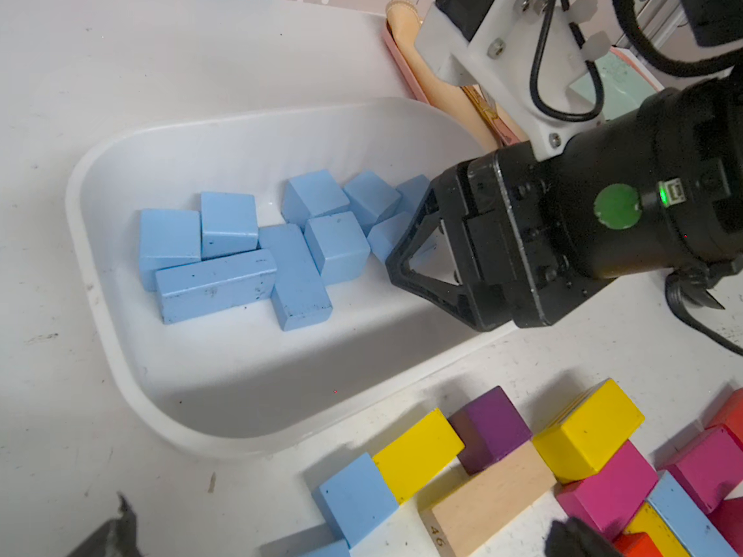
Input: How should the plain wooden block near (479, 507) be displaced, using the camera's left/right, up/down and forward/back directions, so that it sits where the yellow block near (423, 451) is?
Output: left 2.7 cm, then up 2.3 cm, then forward 0.9 cm
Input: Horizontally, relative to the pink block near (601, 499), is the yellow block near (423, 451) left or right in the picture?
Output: left
